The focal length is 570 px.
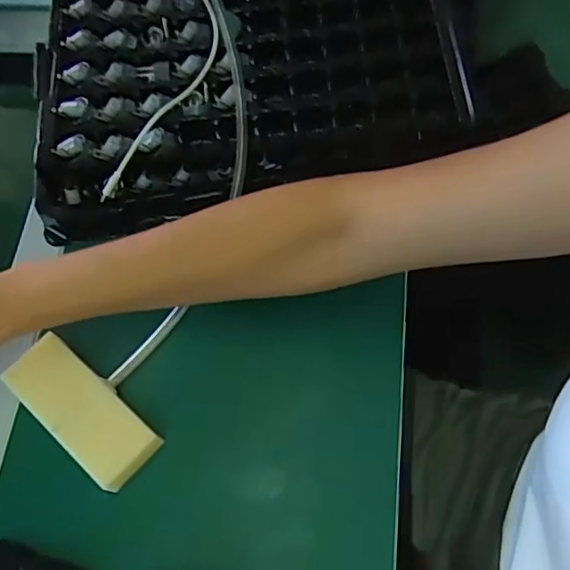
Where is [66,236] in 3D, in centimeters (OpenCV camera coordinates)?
(-18.8, -4.1, 50.3)

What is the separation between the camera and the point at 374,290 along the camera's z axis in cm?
43.3

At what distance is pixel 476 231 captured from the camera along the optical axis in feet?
1.059

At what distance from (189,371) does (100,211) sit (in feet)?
0.515

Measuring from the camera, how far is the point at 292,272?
39.9 centimetres

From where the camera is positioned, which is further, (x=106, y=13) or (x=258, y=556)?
(x=106, y=13)

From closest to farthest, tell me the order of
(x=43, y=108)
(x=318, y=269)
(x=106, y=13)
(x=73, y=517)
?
(x=318, y=269) < (x=73, y=517) < (x=43, y=108) < (x=106, y=13)

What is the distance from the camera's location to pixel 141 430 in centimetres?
41.2

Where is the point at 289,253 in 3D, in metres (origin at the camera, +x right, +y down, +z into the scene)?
(0.003, -0.021, 0.389)

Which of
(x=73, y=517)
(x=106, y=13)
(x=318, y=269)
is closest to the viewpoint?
(x=318, y=269)

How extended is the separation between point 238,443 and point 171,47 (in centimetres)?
34.8

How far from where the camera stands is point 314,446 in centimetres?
47.4

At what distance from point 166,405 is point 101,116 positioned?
0.246 metres

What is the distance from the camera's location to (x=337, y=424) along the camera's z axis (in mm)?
472

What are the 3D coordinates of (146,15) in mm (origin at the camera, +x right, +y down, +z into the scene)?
(-123, -238, 528)

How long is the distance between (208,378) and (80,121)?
9.37 inches

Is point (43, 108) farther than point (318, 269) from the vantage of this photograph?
Yes

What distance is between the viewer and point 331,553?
1.508 ft

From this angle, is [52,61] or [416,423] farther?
[416,423]

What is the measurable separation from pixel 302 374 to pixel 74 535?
8.60 inches

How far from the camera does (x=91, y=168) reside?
1.572ft

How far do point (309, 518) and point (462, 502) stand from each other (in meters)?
0.161

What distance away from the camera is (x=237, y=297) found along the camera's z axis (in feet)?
1.360
